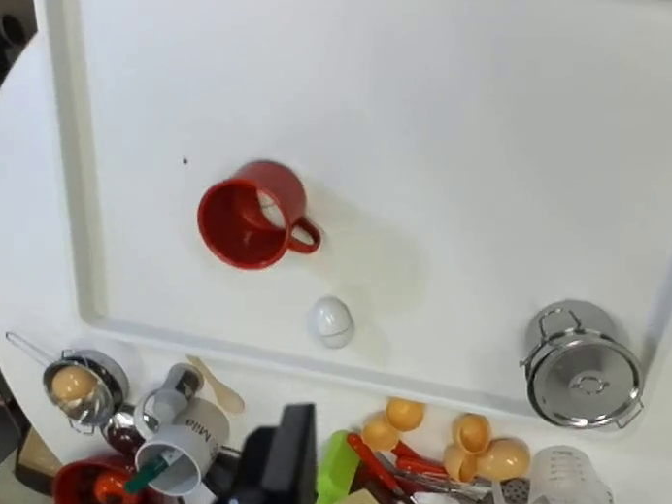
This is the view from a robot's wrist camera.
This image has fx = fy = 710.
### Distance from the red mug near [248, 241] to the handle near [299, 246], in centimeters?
Around 5.7 cm.

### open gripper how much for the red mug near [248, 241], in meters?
My estimate is 0.104 m.

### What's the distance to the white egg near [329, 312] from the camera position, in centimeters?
Approximately 74.6 cm.

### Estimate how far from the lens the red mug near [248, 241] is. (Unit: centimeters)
It's roughly 70.6 cm from the lens.

